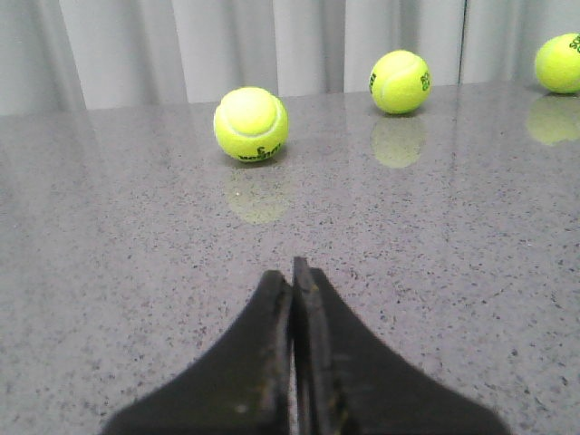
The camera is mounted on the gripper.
Relative to the camera, the spot at x=248, y=131 sits at a depth of 39.1 centimetres.
Relative to the camera, the spot at x=294, y=143 sits at a depth of 45.7 centimetres.
Relative to the camera, the spot at x=270, y=62 sits at a depth of 64.0 centimetres.
